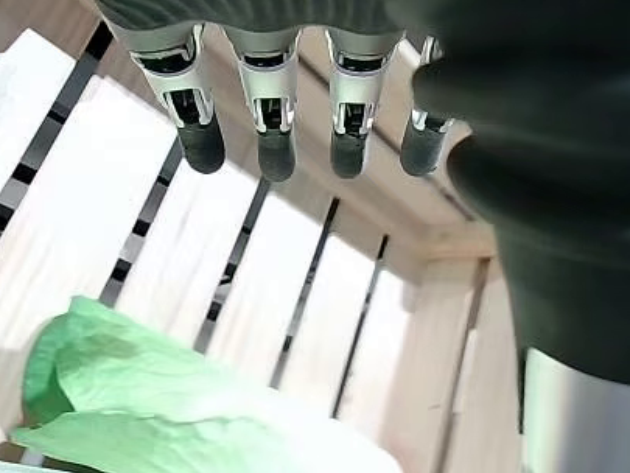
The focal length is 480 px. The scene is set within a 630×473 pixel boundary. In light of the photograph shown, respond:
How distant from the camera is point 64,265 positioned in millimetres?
318

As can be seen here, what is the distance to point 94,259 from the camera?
0.331 m

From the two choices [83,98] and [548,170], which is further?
[83,98]

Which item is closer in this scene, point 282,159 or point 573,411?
point 573,411

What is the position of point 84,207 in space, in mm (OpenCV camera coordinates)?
(-155, -19, 331)

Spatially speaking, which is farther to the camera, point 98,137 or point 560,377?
point 98,137

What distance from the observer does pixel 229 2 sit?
0.087 metres

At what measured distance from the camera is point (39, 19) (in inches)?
12.77

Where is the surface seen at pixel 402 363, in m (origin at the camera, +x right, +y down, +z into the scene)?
(0.091, 0.134, 0.500)

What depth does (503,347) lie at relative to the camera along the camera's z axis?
0.438 metres

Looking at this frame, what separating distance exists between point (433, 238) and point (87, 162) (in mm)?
344

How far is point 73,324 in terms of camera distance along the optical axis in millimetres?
309

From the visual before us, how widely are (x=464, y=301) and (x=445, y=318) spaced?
26 mm

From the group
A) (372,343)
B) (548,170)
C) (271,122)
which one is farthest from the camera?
(372,343)

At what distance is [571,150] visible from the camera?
5.5 centimetres

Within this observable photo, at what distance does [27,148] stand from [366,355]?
344 millimetres

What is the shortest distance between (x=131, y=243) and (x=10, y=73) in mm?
125

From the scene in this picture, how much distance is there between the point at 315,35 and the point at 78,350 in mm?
262

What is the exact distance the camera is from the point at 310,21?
0.089 m

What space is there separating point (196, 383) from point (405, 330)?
27.6cm

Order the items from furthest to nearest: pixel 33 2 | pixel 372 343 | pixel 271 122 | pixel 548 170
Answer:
pixel 372 343
pixel 33 2
pixel 271 122
pixel 548 170

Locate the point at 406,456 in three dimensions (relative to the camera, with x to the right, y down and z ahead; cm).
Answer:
(8.6, 20.8, 44.4)

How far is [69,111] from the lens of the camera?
33.1 cm
